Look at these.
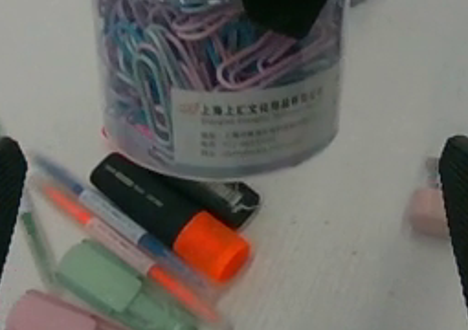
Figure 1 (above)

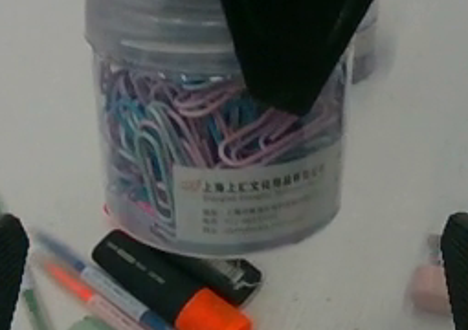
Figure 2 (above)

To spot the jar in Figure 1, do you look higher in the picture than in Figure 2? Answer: Yes.
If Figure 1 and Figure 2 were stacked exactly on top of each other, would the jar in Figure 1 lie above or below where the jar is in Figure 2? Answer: Above.
